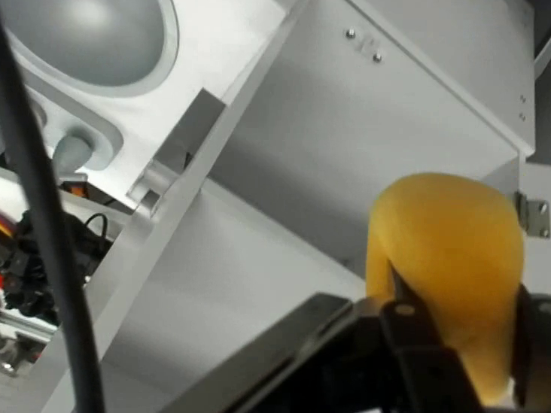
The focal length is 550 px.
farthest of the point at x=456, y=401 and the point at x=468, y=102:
point at x=468, y=102
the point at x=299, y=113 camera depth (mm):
551
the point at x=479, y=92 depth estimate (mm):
491
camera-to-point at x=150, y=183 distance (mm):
346
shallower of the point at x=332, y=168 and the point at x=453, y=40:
point at x=453, y=40
